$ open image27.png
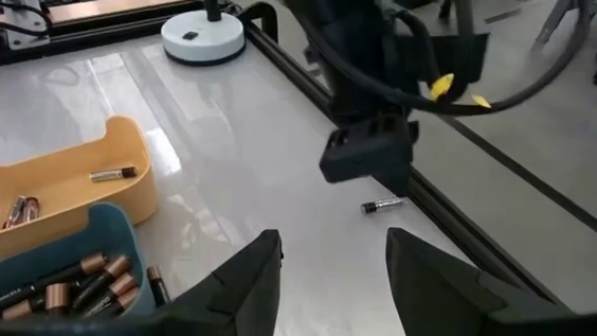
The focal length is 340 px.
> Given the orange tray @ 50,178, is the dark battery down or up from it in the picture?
down
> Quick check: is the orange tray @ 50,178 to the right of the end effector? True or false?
false
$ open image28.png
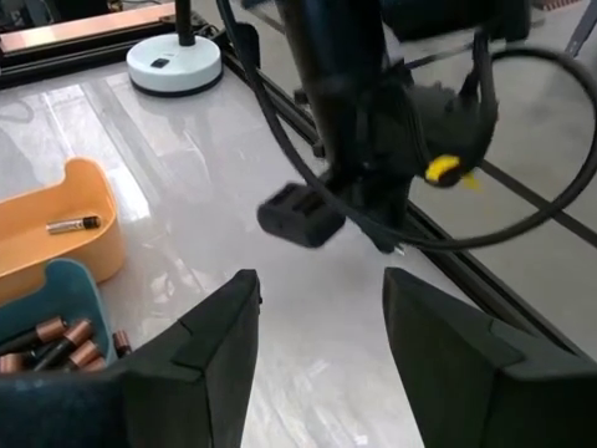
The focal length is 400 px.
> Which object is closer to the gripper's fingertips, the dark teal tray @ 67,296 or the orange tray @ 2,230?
the dark teal tray
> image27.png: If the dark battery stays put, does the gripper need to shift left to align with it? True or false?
true
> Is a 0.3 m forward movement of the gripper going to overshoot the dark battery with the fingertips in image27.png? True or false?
true
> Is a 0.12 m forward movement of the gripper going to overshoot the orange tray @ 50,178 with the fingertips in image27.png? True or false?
false
